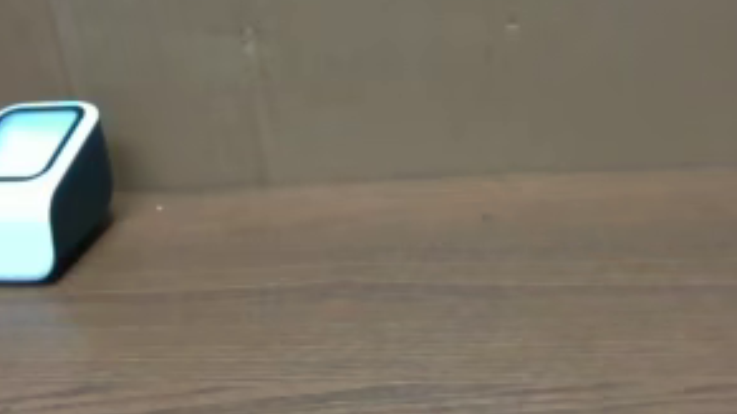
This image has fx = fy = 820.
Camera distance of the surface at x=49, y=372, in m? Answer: 0.445 m
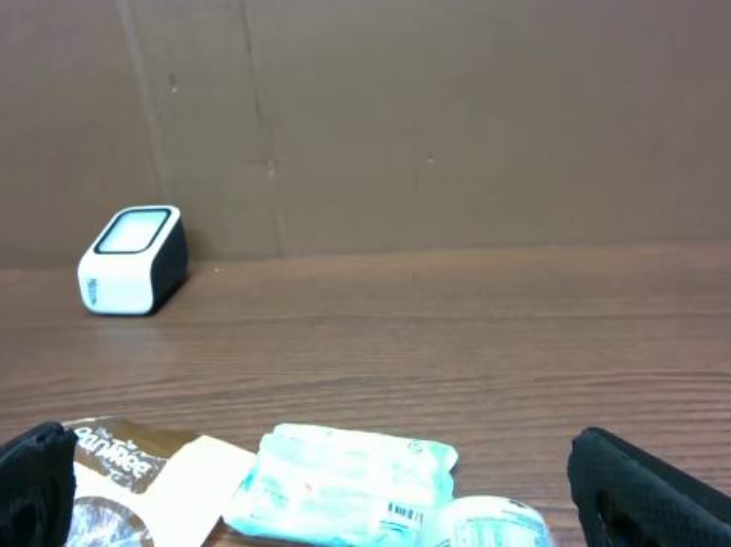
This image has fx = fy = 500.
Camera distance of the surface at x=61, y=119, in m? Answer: 0.595 m
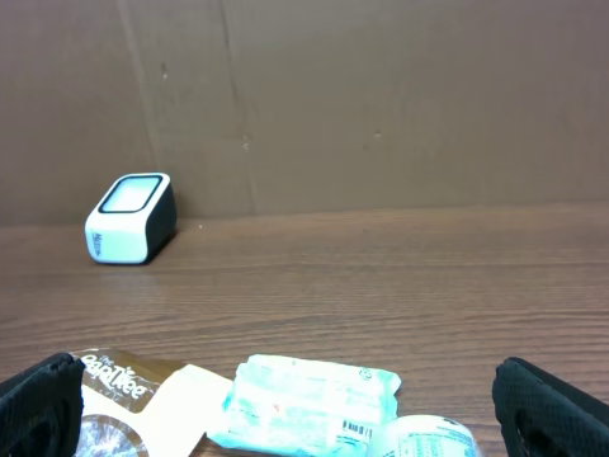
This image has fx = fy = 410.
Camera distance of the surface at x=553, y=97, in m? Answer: 0.527 m
